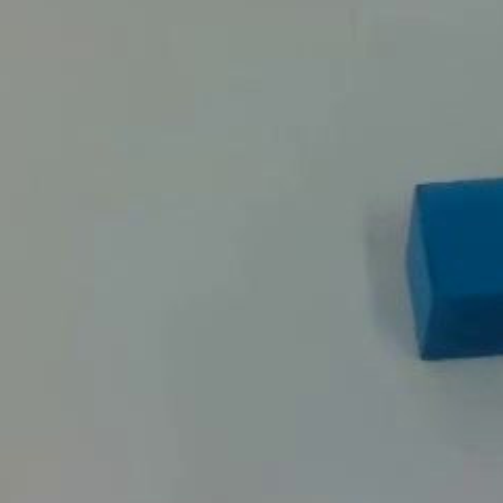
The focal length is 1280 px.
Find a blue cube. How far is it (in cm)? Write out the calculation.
Position in the image: (487, 267)
Edges: (480, 178), (494, 354)
Size in pixels = sqrt((494 - 480)^2 + (354 - 178)^2) = 177 px
True size ≈ 6.5 cm
Depth = focal length * true size / size in pixels = 1280 * 6.5 / 177 = 47.0 cm
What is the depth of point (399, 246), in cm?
51.3
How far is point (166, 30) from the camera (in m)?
0.580
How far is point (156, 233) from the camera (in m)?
0.520
